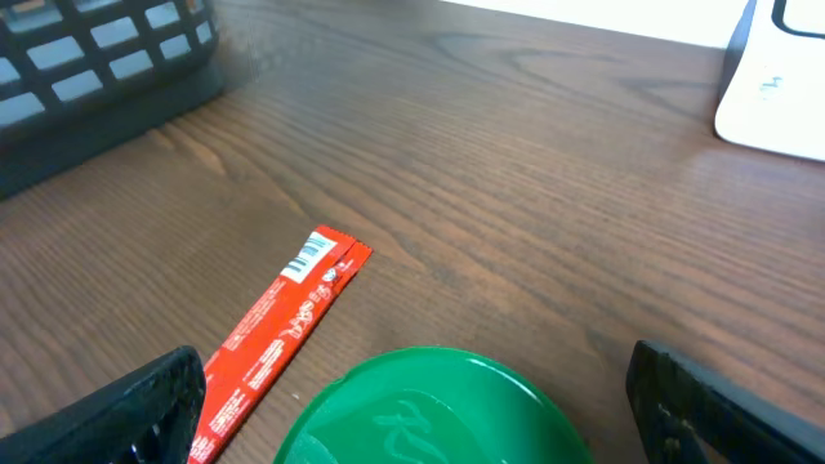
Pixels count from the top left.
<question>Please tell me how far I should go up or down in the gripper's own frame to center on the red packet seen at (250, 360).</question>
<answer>Down 5.4 cm</answer>
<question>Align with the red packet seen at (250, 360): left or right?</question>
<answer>Left!</answer>
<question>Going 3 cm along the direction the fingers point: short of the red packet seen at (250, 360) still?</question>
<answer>yep</answer>
